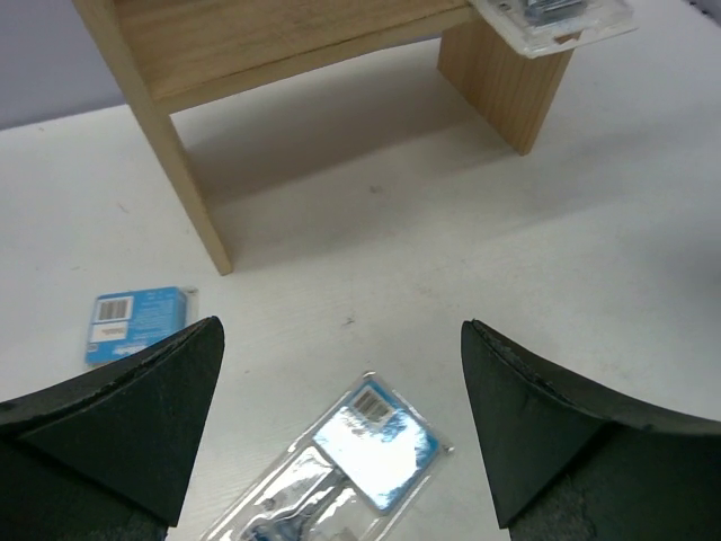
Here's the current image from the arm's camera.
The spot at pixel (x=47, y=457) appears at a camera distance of 7 cm.
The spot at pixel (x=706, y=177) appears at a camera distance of 52 cm.
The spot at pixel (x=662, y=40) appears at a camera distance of 67 cm.
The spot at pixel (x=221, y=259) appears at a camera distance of 44 cm.
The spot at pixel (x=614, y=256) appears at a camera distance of 47 cm.
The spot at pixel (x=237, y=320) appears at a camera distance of 44 cm.
